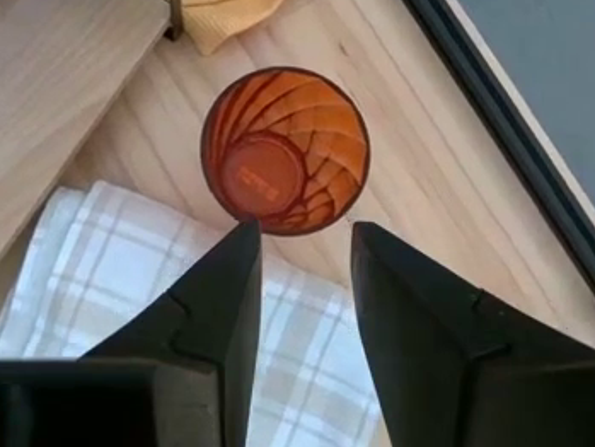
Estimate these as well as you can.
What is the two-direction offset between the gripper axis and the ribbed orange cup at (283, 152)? Right 0.2 in, down 3.4 in.
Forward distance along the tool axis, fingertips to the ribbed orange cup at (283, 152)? Roughly 10.8 in.
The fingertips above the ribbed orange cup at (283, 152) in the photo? No.
